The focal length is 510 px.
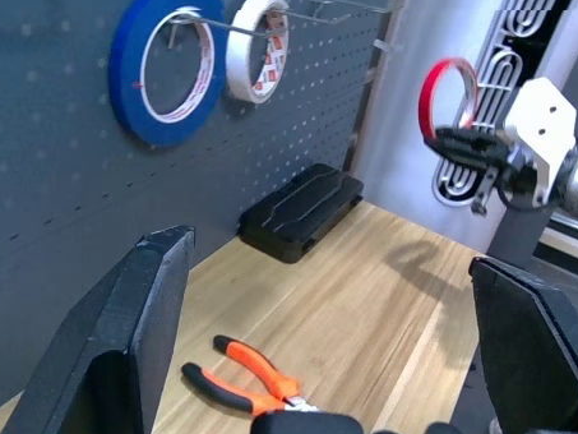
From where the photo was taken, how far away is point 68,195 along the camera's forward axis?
1.079ft

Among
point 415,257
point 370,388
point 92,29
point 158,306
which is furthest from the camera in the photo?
point 415,257

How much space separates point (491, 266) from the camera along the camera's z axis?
0.110m

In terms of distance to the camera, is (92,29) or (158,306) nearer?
(158,306)

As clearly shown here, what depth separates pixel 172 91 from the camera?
14.69 inches

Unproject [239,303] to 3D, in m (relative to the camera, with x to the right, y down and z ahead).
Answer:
(-0.049, 0.086, 0.499)

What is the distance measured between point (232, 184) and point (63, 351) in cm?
42.5

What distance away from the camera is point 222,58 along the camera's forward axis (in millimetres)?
410

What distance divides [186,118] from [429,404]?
310 mm

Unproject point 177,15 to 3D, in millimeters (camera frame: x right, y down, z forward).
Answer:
(-75, -136, 350)

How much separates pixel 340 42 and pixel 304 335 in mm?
343

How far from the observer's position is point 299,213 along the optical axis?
1.899ft

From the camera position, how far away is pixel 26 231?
31.1 centimetres

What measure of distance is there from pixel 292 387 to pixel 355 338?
3.47 inches

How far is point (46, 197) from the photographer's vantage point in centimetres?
31.5

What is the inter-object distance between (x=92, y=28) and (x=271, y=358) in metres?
0.292

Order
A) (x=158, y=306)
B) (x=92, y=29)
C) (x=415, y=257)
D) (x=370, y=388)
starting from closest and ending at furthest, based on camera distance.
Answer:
1. (x=158, y=306)
2. (x=92, y=29)
3. (x=370, y=388)
4. (x=415, y=257)

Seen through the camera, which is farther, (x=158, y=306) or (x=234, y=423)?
(x=234, y=423)

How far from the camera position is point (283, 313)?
0.492 metres

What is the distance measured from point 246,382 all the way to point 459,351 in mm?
206

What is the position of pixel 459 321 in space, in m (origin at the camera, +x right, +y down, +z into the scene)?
(0.175, 0.107, 0.506)

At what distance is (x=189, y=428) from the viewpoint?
378mm

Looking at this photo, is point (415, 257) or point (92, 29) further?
point (415, 257)
